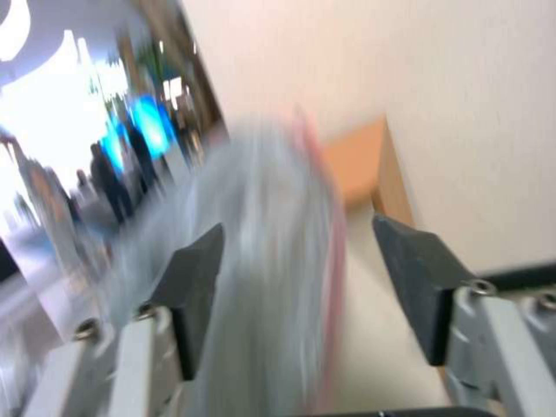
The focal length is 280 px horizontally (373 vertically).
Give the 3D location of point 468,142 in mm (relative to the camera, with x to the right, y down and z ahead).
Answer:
(457, -119, 673)

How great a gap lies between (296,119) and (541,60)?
1.768 feet

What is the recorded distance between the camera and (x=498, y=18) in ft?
1.904

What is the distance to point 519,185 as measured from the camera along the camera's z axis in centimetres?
67.1

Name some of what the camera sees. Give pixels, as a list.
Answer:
- bag [273,231]

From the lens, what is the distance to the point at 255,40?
2.478 feet

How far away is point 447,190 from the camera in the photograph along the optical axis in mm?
726

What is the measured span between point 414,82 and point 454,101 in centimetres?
9.7

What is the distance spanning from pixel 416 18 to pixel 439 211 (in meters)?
0.370

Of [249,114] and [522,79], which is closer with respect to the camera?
[522,79]

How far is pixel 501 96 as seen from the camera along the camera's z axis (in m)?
0.621

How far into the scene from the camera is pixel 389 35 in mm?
651

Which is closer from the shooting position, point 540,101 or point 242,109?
point 540,101

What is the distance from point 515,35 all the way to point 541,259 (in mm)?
430

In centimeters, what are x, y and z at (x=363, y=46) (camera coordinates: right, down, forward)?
(20.4, -29.2, 67.6)

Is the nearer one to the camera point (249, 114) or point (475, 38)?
point (475, 38)

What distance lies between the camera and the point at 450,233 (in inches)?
29.92

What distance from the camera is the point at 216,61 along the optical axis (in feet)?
2.669
